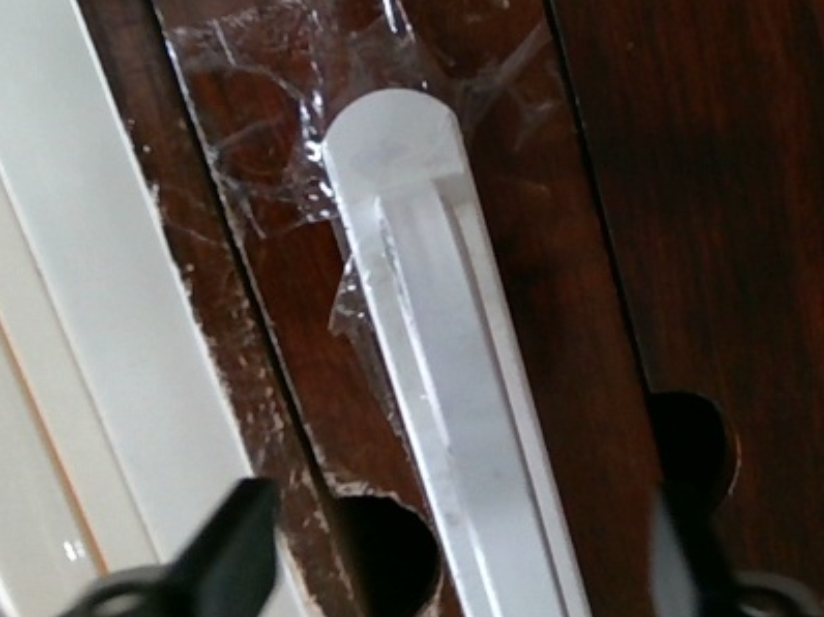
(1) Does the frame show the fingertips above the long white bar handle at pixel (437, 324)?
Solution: No.
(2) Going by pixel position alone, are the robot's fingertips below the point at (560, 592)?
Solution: No.
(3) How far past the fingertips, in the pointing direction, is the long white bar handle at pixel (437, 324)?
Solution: 0.5 in.
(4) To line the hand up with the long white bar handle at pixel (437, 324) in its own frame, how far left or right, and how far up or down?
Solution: 0.2 in left, 1.0 in up.
